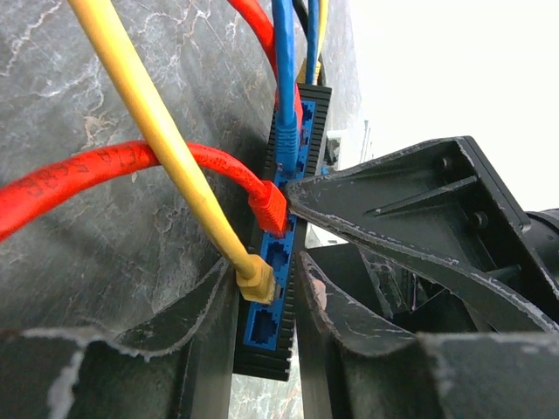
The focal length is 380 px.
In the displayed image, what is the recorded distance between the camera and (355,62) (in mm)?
542

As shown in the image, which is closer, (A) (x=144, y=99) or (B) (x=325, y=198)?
(A) (x=144, y=99)

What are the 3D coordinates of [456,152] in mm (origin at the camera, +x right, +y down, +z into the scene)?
(78, -25, 168)

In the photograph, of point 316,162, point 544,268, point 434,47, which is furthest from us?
point 434,47

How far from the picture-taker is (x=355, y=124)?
0.55m

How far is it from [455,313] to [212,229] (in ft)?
0.47

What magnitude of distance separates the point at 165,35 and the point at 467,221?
0.476 feet

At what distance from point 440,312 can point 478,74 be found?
19.47 inches

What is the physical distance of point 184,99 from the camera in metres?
0.15

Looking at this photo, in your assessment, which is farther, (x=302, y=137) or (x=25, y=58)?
(x=302, y=137)

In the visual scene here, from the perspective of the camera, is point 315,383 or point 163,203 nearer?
point 315,383

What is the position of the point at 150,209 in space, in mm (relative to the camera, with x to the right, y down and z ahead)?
(-47, 0, 136)

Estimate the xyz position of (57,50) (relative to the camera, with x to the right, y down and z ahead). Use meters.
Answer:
(-0.060, -0.043, 0.100)

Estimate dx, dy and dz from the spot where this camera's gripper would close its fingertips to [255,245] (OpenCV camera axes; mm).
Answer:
(-5, -2, 25)

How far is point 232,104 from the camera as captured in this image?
19.5cm

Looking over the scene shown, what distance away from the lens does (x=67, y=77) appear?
10.3 centimetres

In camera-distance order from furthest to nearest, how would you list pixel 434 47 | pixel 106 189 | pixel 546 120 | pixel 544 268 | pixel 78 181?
pixel 546 120, pixel 434 47, pixel 544 268, pixel 106 189, pixel 78 181

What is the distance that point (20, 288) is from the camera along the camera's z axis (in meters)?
0.09

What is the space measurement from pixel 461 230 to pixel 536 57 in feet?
1.67

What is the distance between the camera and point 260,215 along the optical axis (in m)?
0.15

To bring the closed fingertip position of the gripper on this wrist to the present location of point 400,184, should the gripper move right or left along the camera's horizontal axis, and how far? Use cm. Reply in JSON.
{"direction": "right", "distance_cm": 6.0}

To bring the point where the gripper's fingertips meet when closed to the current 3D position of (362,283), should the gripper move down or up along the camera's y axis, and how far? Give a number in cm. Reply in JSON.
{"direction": "down", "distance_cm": 2.4}

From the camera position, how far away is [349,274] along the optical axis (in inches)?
8.86

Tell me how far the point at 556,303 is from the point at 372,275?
102mm

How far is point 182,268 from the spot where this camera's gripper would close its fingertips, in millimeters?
35

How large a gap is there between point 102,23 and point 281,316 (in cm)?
13.0

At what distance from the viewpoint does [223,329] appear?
0.10 metres
